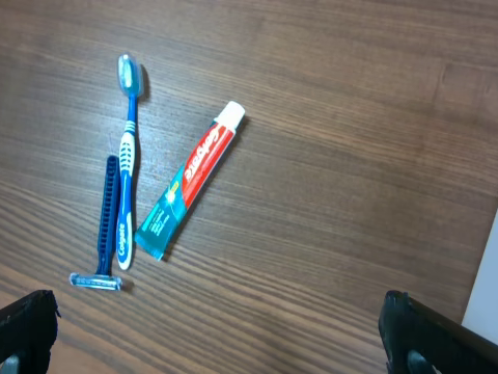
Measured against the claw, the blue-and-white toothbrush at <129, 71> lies left.
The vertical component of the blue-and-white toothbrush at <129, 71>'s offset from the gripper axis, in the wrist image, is 3.4 centimeters up.
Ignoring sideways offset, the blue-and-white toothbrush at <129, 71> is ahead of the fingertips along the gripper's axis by 24.0 centimeters.
